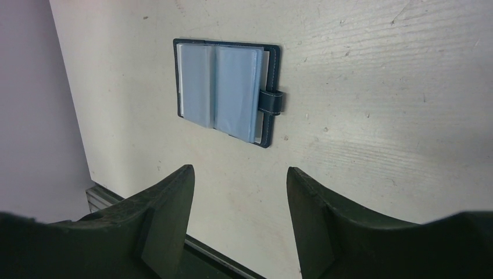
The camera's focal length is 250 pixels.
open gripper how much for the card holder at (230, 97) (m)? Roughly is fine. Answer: Roughly 0.10 m
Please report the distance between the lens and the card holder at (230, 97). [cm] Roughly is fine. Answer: Roughly 28 cm
